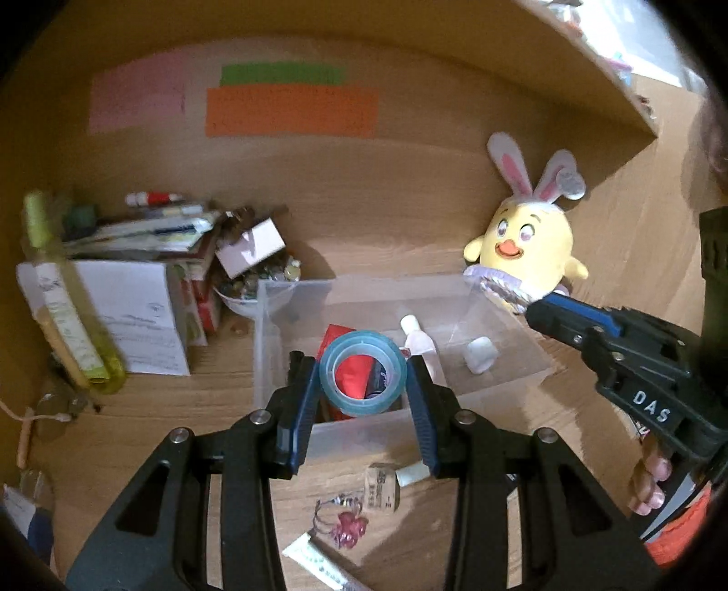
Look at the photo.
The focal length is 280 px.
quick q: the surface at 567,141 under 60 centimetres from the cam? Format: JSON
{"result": true}
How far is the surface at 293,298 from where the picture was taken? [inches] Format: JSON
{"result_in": 11.1}
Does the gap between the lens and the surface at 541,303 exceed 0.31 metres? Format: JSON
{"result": false}
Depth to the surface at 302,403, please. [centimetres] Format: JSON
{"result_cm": 8.7}
